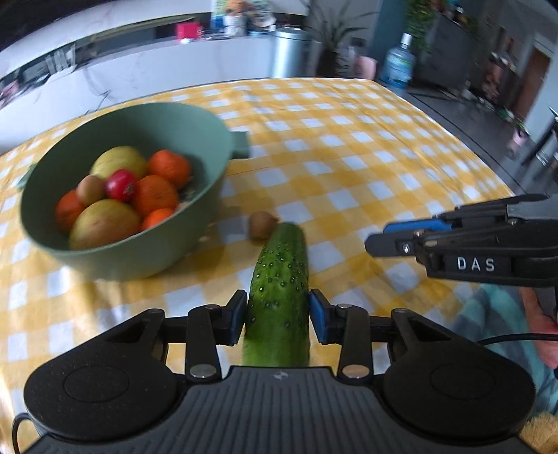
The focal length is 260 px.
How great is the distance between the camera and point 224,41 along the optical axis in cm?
129.4

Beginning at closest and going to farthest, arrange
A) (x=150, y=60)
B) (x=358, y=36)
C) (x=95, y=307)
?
(x=95, y=307), (x=150, y=60), (x=358, y=36)

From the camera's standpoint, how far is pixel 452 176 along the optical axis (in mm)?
370

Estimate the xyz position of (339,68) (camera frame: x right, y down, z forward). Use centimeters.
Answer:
(49.5, -138.2, 183.0)

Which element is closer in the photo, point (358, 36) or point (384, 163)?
point (384, 163)

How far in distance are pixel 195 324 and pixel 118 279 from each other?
5.03 inches

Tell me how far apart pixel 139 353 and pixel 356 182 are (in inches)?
11.97

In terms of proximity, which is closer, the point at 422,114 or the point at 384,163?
the point at 384,163

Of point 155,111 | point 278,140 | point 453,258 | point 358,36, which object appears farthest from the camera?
point 358,36

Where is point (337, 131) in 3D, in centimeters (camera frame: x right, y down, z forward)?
(9.3, -16.5, 39.2)

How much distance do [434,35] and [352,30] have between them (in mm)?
1249

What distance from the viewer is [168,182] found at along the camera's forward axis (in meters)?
0.225

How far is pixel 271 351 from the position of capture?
0.110m

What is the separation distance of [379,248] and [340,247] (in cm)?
7.0

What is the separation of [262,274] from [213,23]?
1942mm

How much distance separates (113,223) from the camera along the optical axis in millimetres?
166

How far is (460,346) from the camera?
61 millimetres

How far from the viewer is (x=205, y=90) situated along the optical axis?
44.9 centimetres

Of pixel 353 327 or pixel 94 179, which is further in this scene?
pixel 94 179

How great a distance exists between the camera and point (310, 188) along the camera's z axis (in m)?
0.294

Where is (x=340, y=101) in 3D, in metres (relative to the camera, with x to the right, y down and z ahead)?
(0.127, -0.275, 0.484)

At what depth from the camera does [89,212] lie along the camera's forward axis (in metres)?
0.160

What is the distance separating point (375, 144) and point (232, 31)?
5.349ft
